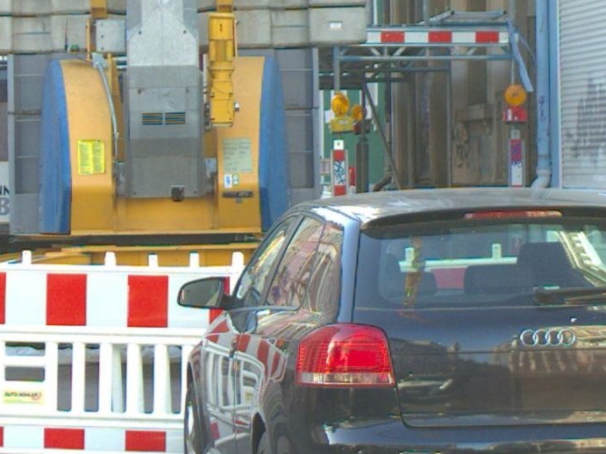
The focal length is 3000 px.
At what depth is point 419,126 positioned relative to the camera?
33.5m

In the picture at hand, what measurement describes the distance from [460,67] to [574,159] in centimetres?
584

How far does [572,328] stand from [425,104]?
23491 millimetres

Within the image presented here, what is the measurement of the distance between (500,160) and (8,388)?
29.7 ft

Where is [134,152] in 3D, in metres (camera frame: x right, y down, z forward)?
(-1.22, -0.53, 21.73)

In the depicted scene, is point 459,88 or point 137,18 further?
point 459,88

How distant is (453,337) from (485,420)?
0.33 metres

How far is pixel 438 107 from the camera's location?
3326 centimetres

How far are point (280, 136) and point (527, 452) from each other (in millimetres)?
12073

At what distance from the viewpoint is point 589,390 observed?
988cm

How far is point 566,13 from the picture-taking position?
25.4 metres

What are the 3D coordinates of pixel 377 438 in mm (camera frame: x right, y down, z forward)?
(241, 682, 9792)

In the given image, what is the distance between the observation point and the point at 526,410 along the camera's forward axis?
976 centimetres

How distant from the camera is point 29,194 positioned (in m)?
25.6

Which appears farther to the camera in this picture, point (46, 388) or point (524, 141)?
point (524, 141)

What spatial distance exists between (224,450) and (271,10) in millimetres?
10678

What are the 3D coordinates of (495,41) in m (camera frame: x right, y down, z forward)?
(1.62, -1.55, 25.42)

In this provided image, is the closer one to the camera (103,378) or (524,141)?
(103,378)

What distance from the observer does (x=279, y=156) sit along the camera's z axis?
21.6 metres

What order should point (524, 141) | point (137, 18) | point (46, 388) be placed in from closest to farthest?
point (46, 388) < point (137, 18) < point (524, 141)

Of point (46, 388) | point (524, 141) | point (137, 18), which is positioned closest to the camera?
point (46, 388)

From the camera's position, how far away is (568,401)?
986 centimetres

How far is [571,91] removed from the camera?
83.7ft
